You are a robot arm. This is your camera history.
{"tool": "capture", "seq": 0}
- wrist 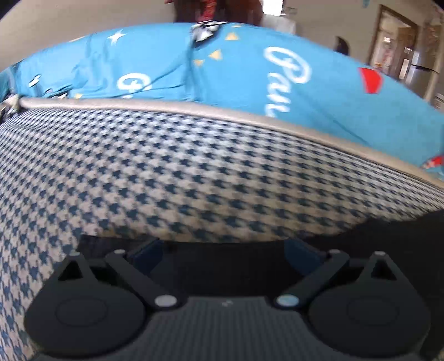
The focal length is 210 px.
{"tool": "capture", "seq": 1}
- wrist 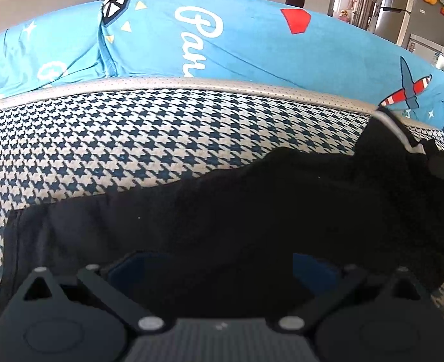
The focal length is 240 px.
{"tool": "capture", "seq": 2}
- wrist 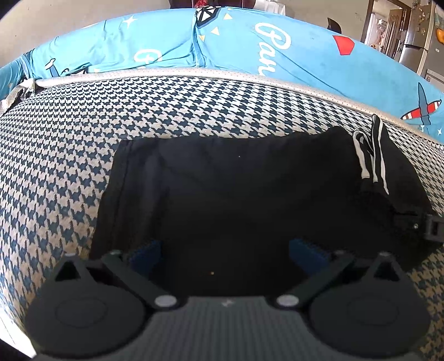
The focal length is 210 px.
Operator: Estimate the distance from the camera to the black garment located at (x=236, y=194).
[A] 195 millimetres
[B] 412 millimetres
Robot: A
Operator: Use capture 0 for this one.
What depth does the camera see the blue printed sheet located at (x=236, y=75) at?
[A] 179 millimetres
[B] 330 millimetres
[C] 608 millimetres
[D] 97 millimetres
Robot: B
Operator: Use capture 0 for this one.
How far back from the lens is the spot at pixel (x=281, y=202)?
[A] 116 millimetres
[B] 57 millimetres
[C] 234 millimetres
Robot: C
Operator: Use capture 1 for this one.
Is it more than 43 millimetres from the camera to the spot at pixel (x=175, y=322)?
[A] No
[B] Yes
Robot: B
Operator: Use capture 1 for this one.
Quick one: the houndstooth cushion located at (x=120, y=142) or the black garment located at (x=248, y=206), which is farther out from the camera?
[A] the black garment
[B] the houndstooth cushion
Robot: B
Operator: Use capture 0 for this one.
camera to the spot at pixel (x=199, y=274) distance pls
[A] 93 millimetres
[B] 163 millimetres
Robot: B
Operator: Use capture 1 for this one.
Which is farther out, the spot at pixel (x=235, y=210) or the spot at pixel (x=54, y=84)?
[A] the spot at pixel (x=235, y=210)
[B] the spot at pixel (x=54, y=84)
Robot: B
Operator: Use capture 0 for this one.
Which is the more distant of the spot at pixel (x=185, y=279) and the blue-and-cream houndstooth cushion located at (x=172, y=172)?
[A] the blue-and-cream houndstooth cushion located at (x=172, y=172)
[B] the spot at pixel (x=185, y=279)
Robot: A
